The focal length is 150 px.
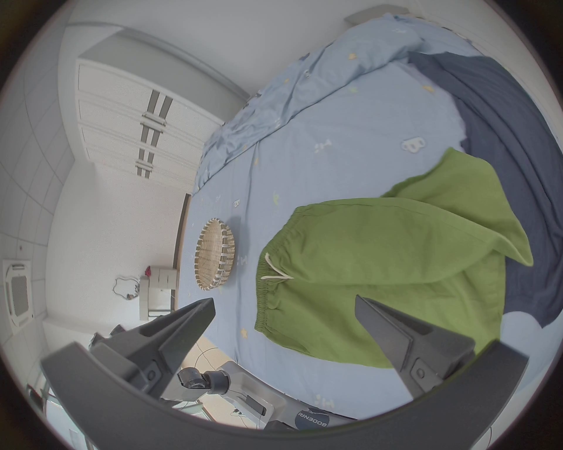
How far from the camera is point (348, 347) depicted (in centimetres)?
21.6

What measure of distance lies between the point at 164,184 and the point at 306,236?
2.428m

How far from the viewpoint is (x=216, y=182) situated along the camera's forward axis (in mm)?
860

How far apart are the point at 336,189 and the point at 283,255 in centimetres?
18.8

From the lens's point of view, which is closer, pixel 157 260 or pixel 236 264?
pixel 236 264

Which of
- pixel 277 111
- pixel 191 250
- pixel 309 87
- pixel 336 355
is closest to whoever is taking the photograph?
pixel 336 355

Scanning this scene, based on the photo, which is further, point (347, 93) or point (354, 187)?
point (347, 93)

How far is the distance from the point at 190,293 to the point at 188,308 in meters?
0.947

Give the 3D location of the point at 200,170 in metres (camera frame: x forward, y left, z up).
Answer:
(1.059, 0.626, 0.432)

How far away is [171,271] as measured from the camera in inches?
100.44

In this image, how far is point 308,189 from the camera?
1.256 feet

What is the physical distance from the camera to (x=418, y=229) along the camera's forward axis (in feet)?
0.540

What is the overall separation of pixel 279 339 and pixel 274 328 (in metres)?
0.031

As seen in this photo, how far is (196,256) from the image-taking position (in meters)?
0.621

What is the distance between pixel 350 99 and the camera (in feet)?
1.126

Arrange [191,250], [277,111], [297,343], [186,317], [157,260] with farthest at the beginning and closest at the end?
[157,260], [191,250], [277,111], [297,343], [186,317]

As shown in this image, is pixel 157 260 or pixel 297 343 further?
pixel 157 260

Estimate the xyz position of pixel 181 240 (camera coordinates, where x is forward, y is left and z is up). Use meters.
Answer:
(2.830, 2.075, -0.316)

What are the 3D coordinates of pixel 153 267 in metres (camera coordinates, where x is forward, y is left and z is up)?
(2.341, 2.457, -0.806)

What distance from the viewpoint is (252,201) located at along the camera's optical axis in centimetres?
53.8

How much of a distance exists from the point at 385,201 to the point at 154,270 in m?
3.441

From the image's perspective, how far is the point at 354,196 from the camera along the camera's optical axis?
29.7 cm

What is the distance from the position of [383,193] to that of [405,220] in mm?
95
